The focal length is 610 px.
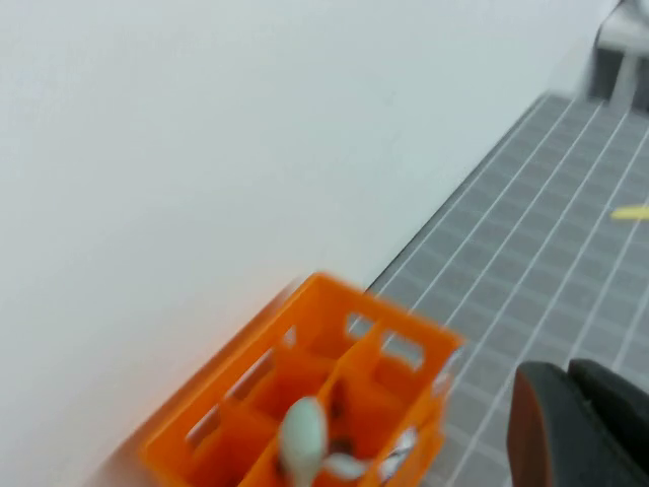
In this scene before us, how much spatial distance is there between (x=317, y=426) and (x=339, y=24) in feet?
0.915

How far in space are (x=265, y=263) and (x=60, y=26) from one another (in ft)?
0.801

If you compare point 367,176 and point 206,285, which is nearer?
point 206,285

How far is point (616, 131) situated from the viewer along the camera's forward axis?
2.756 ft

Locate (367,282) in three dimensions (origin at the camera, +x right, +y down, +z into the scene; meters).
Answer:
(0.045, 0.039, 0.650)

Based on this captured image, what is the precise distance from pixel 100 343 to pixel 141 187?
9.8 centimetres

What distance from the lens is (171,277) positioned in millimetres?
393

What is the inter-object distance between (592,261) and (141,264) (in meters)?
0.501

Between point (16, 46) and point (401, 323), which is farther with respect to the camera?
point (401, 323)

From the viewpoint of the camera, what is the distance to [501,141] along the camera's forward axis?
2.753ft

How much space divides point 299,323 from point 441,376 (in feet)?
0.402

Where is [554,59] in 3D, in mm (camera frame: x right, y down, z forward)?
(331, -271, 888)

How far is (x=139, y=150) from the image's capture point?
332mm

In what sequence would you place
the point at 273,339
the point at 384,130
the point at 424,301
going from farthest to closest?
the point at 424,301 → the point at 384,130 → the point at 273,339

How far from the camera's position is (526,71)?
0.815 meters

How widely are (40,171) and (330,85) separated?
0.763 ft

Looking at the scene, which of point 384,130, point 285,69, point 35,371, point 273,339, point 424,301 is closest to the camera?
point 35,371

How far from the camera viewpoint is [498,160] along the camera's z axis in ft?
2.645

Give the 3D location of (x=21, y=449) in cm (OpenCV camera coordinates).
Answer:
(-17.1, 11.5, 34.5)

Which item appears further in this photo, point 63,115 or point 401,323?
point 401,323

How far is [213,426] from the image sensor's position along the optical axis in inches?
17.78

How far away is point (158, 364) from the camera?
0.415m

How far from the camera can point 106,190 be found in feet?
1.067
